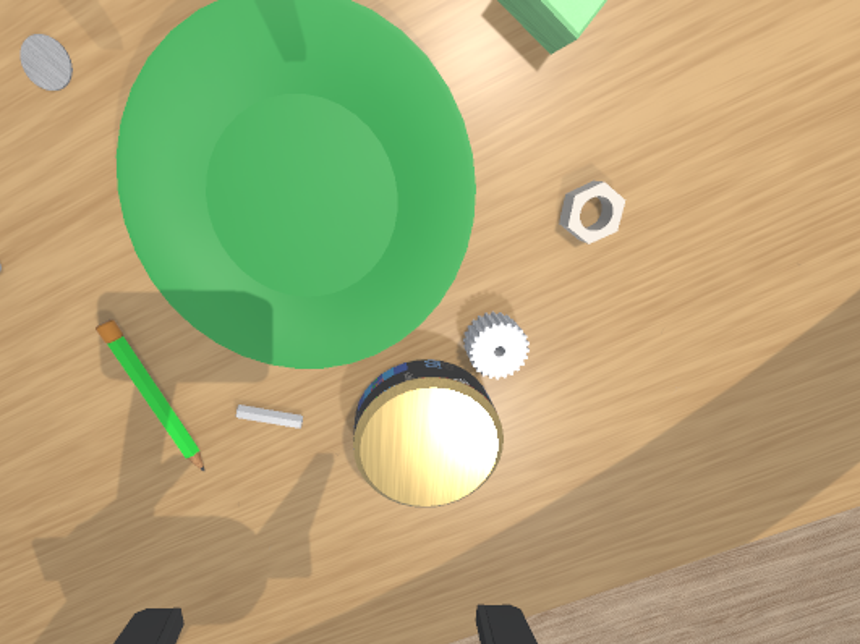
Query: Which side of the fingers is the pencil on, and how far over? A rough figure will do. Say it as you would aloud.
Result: left five inches
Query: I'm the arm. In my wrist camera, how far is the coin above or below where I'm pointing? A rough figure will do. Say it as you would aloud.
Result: up five inches
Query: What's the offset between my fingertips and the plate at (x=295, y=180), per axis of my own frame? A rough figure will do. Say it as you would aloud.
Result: left one inch, then up three inches, then forward eight inches
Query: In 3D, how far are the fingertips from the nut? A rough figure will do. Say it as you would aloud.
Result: nine inches
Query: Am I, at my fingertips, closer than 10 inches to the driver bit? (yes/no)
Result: yes
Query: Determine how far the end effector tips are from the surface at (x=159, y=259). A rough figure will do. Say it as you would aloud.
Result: eight inches
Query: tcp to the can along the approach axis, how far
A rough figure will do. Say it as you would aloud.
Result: seven inches
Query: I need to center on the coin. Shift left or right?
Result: left
